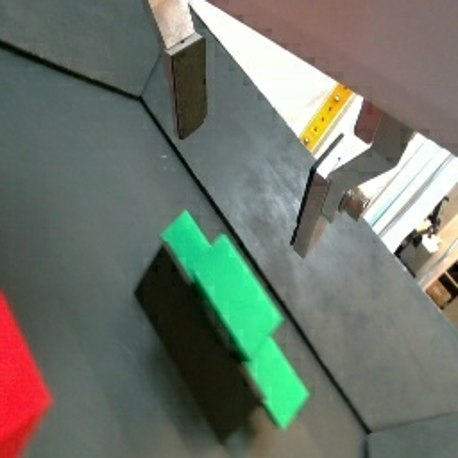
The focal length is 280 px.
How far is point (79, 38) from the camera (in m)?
0.392
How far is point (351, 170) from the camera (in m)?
0.097
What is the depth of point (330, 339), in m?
0.418
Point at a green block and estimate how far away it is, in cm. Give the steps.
Pixel: (231, 288)
Edge pixels: (215, 311), (256, 283)
Size in the image = √((256 − 215)² + (311 − 283)²) = 50 px
Physical size ≈ 3.2 cm
Distance = focal length × physical size ÷ size in the image = 280 × 3.2 ÷ 50 = 17.9 cm
